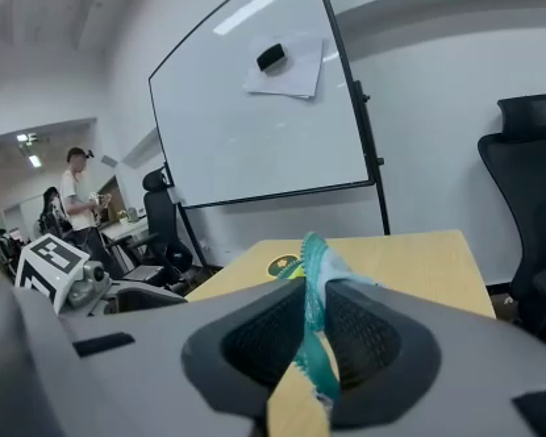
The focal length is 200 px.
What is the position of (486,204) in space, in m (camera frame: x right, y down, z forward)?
(0.910, -0.015, 0.557)

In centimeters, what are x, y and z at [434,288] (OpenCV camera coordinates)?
(24.2, 12.3, 24.4)

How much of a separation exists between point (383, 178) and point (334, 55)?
0.569 metres

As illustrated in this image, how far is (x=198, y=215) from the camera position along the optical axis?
1759 mm

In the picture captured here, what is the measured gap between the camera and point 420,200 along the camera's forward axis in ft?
2.402

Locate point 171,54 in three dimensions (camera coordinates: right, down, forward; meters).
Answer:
(-0.604, -0.838, 0.835)

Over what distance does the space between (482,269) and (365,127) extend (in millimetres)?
982

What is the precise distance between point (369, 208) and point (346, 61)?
666mm

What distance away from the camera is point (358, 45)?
0.589 m

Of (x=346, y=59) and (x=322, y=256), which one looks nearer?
(x=322, y=256)

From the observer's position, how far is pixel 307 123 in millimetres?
597

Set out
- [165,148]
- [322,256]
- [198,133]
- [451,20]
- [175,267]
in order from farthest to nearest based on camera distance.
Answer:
[175,267]
[165,148]
[198,133]
[451,20]
[322,256]

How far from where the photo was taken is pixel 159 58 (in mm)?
1143

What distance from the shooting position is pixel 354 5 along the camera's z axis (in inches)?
16.53

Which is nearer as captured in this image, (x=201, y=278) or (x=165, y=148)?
(x=165, y=148)

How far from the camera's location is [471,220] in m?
0.623

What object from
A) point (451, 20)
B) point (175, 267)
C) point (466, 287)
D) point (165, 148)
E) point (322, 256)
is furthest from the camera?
point (175, 267)

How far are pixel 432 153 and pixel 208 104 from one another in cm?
101.5

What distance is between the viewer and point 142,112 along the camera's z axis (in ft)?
4.945

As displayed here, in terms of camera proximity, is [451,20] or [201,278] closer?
[451,20]

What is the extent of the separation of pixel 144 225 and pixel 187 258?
1.838 ft

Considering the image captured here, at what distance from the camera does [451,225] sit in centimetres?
68.9

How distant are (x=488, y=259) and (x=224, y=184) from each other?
137.9 cm
